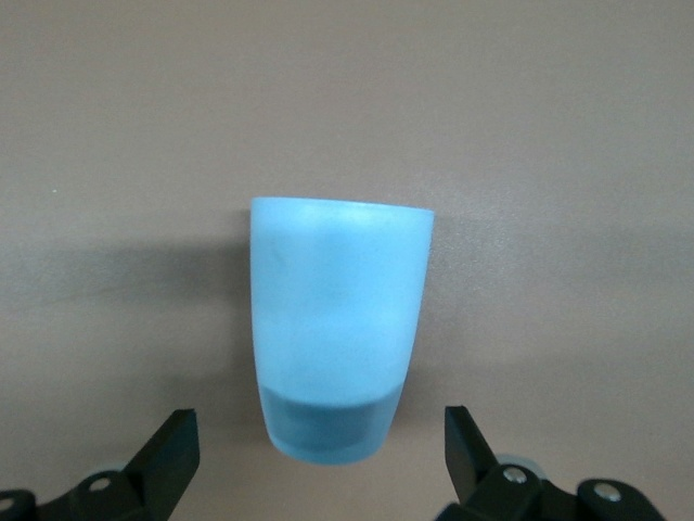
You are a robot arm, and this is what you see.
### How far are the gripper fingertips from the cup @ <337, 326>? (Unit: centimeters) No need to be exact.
4 centimeters.

